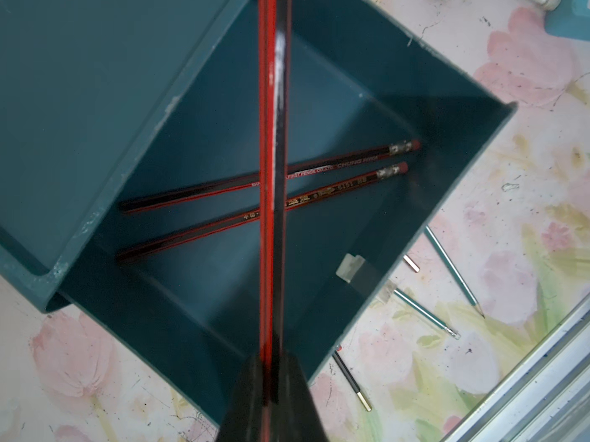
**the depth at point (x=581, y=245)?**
13.5 in

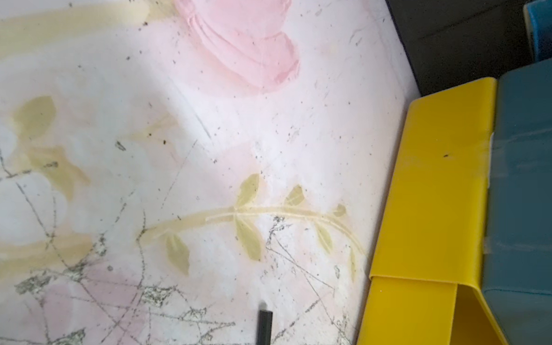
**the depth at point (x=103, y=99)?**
5.1 in

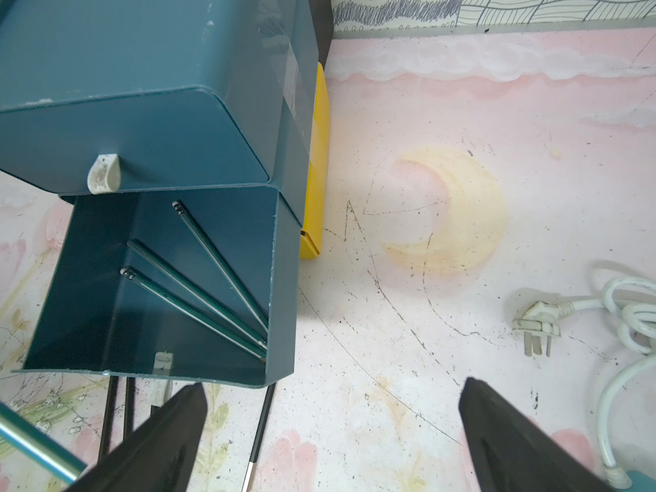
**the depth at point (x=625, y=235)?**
10.7 in

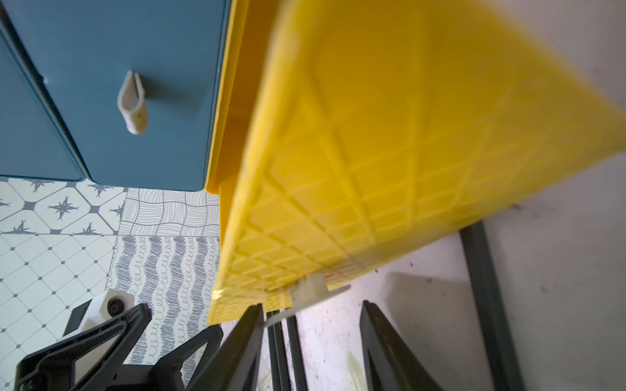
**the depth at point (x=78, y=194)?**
21.5 in

